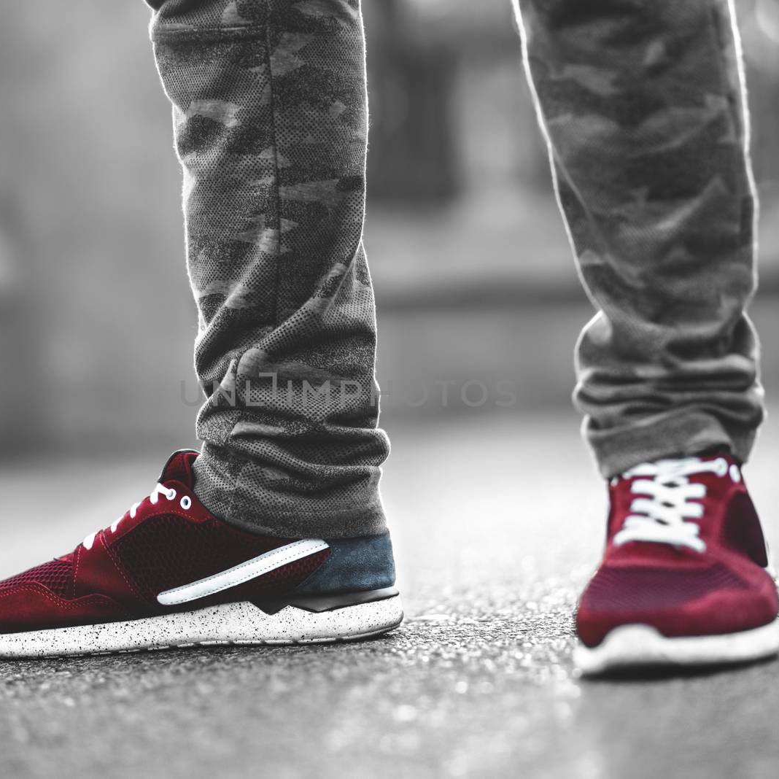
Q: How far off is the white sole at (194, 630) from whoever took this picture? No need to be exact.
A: 1.20 metres
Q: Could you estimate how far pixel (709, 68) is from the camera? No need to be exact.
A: 1.11 metres
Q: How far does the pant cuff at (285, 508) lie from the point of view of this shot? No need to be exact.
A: 1.18 metres
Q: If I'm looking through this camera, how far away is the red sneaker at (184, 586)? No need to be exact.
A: 1.19 metres
